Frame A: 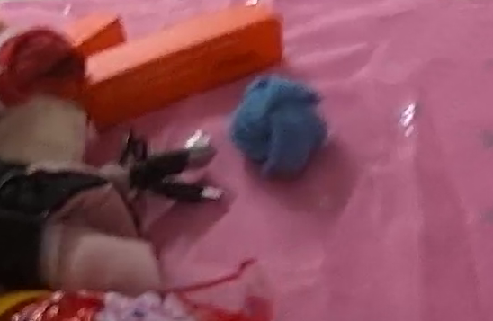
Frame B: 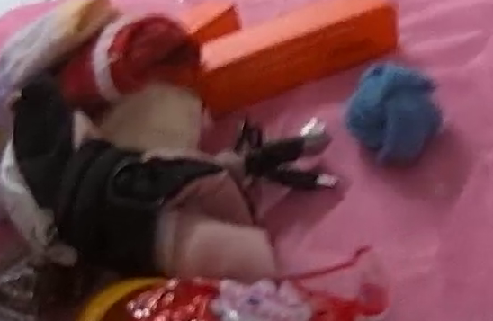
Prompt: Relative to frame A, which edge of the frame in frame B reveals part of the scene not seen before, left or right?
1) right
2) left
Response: 2) left

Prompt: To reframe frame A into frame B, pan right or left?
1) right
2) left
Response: 2) left

